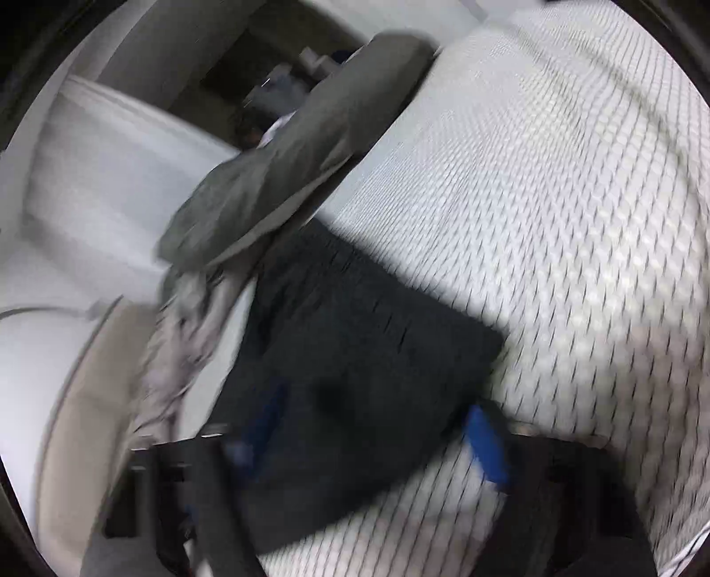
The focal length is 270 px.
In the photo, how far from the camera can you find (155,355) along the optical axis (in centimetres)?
97.9

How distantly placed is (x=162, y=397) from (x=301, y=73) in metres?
3.586

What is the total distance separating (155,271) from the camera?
1.699 meters

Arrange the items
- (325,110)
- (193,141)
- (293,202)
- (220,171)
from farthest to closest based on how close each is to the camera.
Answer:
(193,141) > (220,171) > (293,202) > (325,110)

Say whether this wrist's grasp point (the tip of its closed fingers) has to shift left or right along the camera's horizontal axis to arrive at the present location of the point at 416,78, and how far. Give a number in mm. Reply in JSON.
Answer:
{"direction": "right", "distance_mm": 115}

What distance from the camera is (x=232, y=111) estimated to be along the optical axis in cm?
256.7

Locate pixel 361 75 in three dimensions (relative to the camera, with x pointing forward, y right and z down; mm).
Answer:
(389, -5, -433)

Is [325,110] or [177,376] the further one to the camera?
[177,376]

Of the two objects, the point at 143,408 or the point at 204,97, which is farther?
the point at 204,97

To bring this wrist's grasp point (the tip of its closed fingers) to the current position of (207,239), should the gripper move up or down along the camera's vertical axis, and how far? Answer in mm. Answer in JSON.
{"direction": "up", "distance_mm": 185}

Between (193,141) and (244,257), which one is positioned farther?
(193,141)

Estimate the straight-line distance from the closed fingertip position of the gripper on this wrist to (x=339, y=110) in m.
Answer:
0.461

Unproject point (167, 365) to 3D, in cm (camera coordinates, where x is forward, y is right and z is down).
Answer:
(89.8, -82.9, 27.6)

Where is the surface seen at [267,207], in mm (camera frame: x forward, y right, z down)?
(520, -202, -194)

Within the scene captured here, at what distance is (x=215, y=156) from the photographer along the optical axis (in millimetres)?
1354

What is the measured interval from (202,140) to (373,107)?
1475 millimetres

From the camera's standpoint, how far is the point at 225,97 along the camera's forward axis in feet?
8.120

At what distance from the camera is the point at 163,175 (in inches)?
51.26

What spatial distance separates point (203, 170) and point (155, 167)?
0.388 meters

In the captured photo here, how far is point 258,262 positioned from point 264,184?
1.120ft

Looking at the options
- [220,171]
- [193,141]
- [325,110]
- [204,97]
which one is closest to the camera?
[325,110]

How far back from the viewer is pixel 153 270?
1.684 meters

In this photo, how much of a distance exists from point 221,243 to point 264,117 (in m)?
3.142

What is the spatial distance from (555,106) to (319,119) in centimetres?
39.5

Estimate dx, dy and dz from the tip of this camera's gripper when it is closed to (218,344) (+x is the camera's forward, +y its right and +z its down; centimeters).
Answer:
(64.7, -46.8, 10.7)

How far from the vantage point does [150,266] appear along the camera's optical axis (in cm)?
165.4

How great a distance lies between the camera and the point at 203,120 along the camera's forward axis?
86.82 inches
